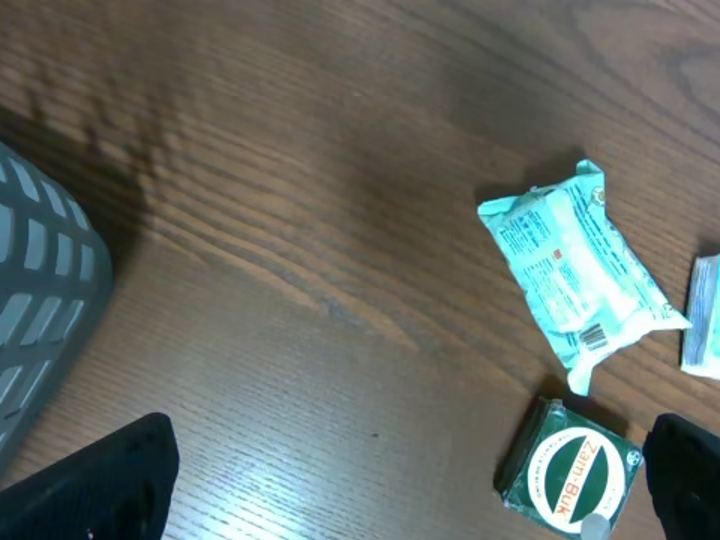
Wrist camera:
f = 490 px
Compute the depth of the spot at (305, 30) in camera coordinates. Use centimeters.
~32.1 cm

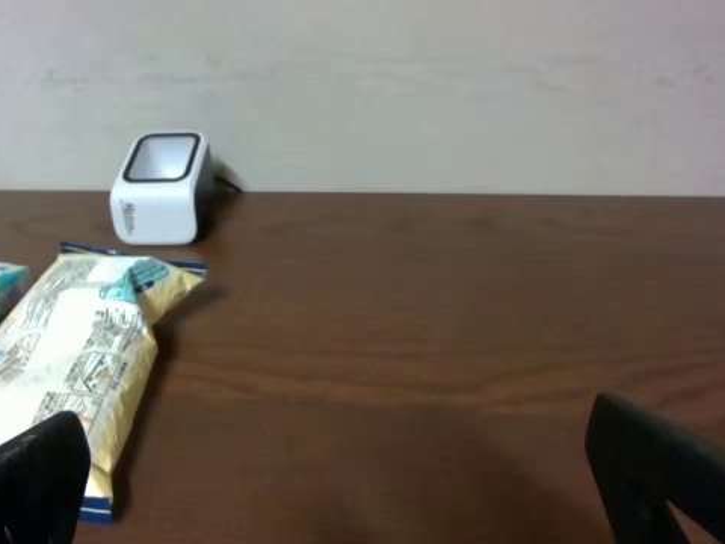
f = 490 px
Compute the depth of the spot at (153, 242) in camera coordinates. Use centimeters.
~48.9 cm

